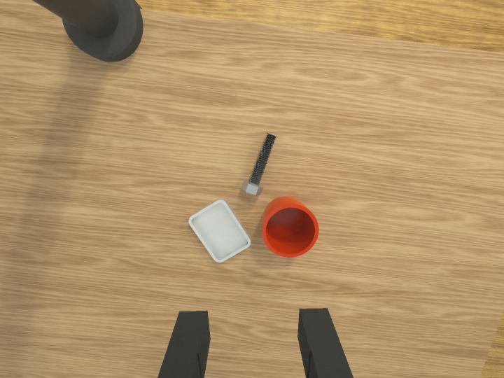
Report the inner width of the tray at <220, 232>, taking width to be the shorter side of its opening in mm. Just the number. 54
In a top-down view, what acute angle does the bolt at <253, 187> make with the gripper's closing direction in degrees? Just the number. 69
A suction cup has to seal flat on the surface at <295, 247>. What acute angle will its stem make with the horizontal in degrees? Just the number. 2
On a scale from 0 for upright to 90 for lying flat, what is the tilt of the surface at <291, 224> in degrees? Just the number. 90
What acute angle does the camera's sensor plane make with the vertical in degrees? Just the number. 78
